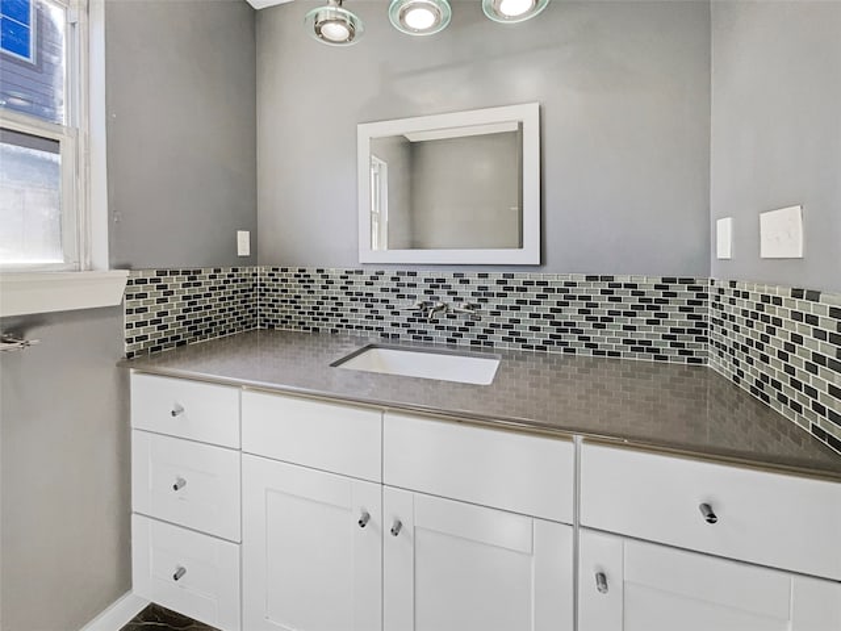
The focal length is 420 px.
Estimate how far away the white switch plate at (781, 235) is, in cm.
91.5
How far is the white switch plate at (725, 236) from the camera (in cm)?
123.3
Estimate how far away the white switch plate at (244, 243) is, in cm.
190.7
